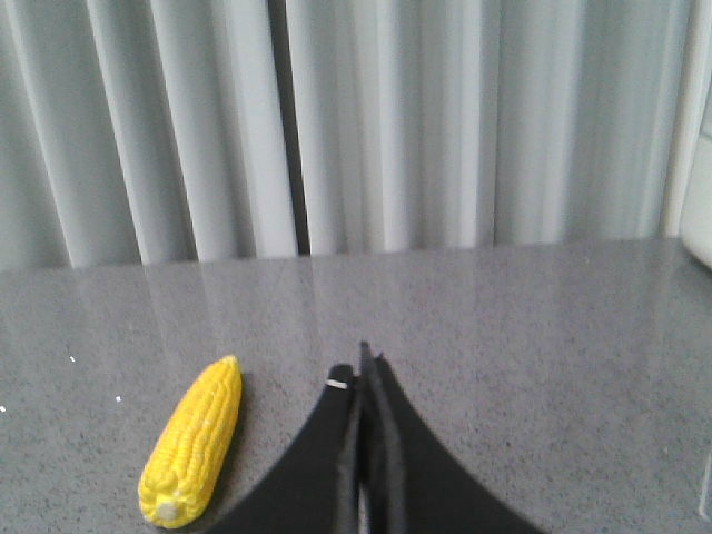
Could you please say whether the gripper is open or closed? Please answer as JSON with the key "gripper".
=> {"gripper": "closed"}
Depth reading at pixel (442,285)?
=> 0.702 m
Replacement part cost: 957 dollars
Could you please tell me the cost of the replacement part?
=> The replacement part costs 957 dollars.
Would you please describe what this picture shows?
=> A yellow ear of corn, possibly a toy, lies on a speckled grey surface in front of a pale pleated curtain, with dark gripper fingers at the bottom of the view.
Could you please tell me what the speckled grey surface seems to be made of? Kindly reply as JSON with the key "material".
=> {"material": "stone or a stone-look laminate"}
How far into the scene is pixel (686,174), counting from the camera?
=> 0.761 m
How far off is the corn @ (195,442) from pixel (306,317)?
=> 0.270 m
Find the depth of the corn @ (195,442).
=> 0.386 m
